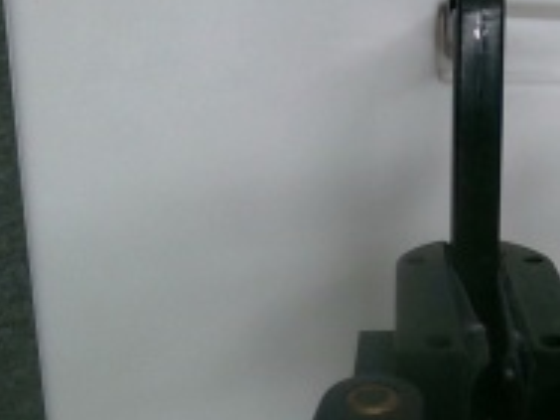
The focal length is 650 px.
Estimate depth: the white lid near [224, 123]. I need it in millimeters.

Close to 174 mm.

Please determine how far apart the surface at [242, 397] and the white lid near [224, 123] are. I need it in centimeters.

My estimate is 7.5 cm.

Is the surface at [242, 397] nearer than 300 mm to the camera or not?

Yes

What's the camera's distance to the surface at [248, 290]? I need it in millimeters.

Approximately 179 mm.

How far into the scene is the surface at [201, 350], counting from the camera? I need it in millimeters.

About 182 mm.

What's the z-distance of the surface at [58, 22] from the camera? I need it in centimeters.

Close to 17.4 cm.

